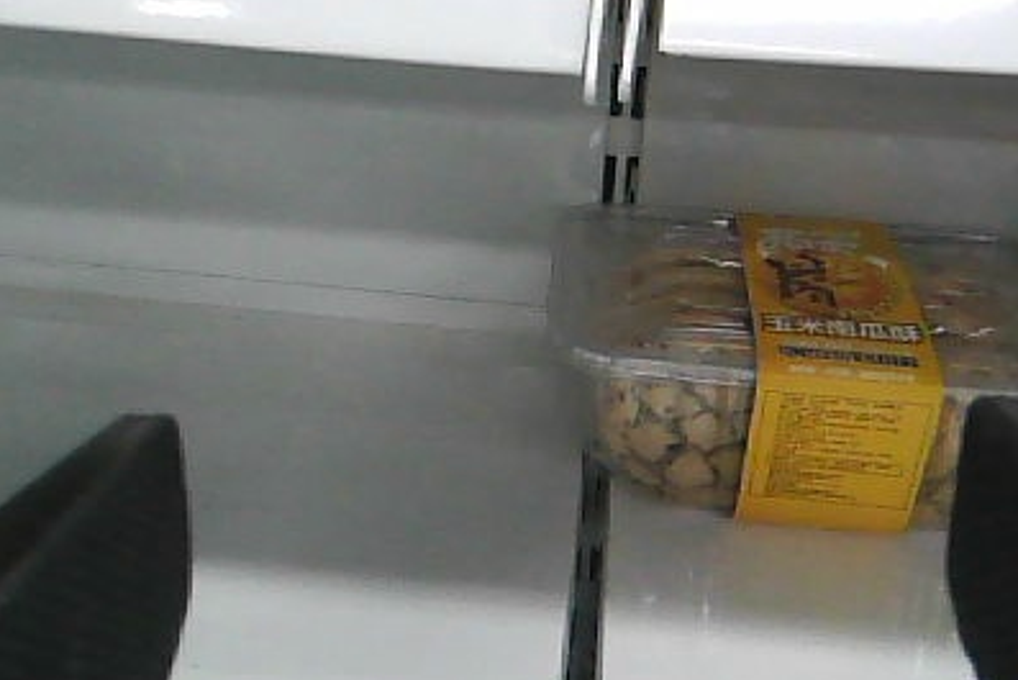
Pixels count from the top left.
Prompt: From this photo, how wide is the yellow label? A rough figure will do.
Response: Approximately 73 mm.

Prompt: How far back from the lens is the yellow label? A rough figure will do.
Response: Approximately 498 mm.

